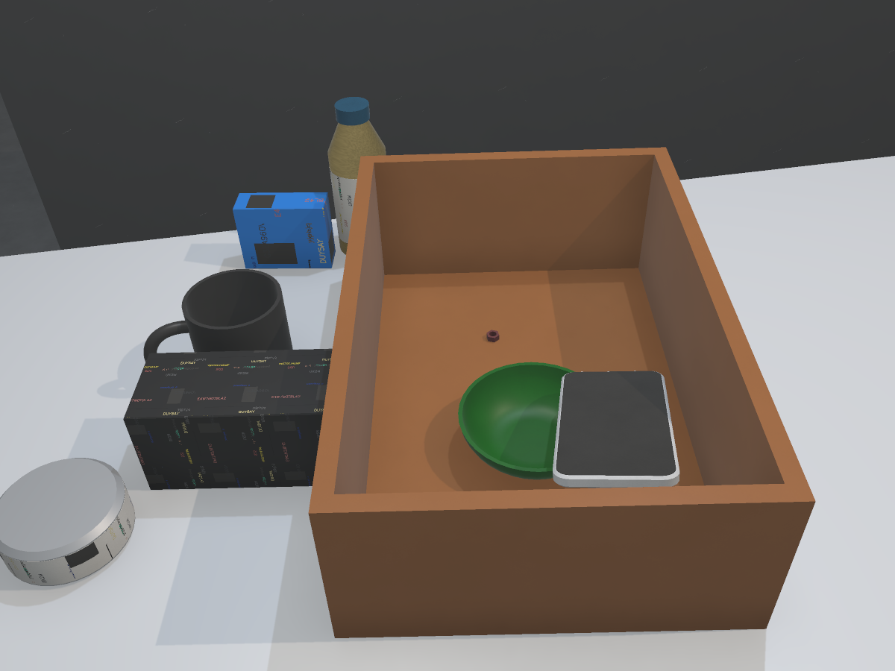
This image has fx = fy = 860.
From where the picture was taken, the phone located at (614, 432) is about 54.1 cm away.
The additional distance from the camera to the bowl located at (514, 417), beyond the can located at (64, 521), is 9.8 cm.
As the crow flies, the can located at (64, 521) to the box located at (229, 418) is 12.1 cm.
The segment joining the phone located at (614, 432) and the bowl located at (514, 417) has a length of 12.0 cm.
